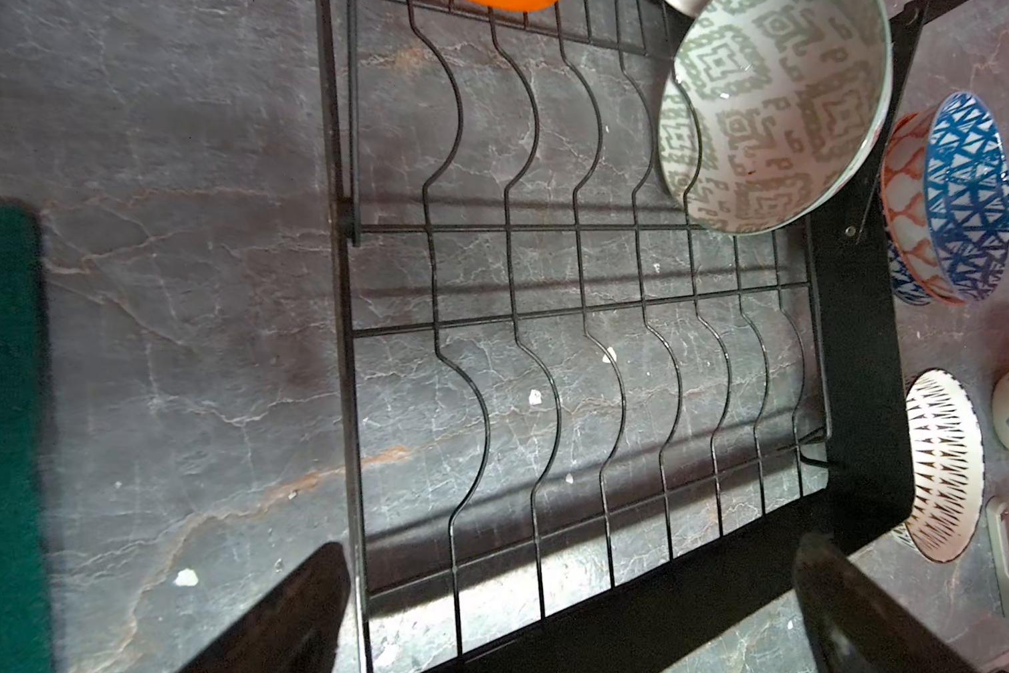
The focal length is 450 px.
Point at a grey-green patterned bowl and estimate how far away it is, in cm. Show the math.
Location: (784, 65)
Opposite edges: (676, 53), (879, 131)
Span in the image = √((879 − 676)² + (131 − 53)²) = 217 px
Actual span ≈ 11.2 cm
Distance = focal length × actual span ÷ span in the image = 450 × 11.2 ÷ 217 = 23.2 cm
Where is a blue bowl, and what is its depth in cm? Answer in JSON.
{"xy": [967, 168], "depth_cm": 30.0}
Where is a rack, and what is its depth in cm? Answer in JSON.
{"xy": [584, 491], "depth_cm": 23.3}
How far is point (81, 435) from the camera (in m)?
0.15
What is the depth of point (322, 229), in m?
0.19
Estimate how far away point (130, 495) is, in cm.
15.4
